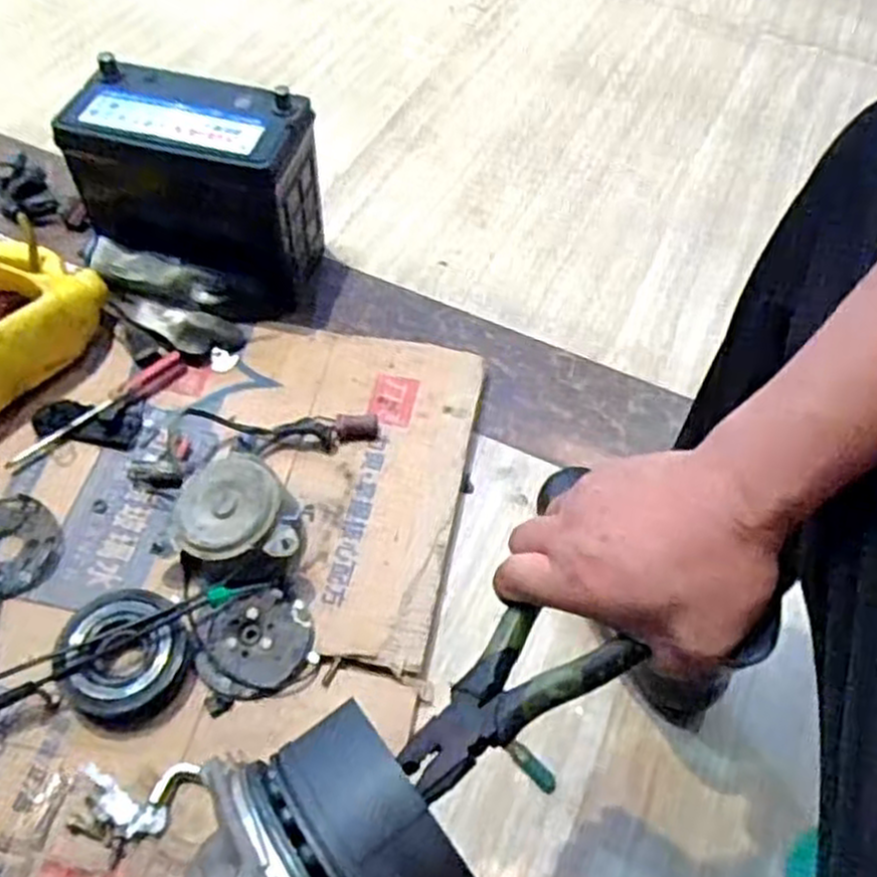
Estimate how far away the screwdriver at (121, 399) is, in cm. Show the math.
Edges: (10, 471), (183, 359)
Actual size parallel to the image plane ≈ 21.0 cm
Size in the image = √((183 − 10)² + (471 − 359)²) = 206 px
Focal length ≈ 800 px
Distance = focal length × actual size / size in the image = 800 × 21.0 / 206 = 81.6 cm
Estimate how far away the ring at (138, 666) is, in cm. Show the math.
Edges: (123, 589), (123, 728)
Actual size parallel to the image plane ≈ 11.7 cm
Size in the image = 728 − 589 = 139 px
Distance = focal length × actual size / size in the image = 800 × 11.7 / 139 = 67.3 cm
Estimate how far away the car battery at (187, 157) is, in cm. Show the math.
Edges: (51, 125), (321, 198)
Actual size parallel to the image plane ≈ 30.9 cm
Size in the image = √((321 − 51)² + (198 − 125)²) = 280 px
Distance = focal length × actual size / size in the image = 800 × 30.9 / 280 = 88.3 cm
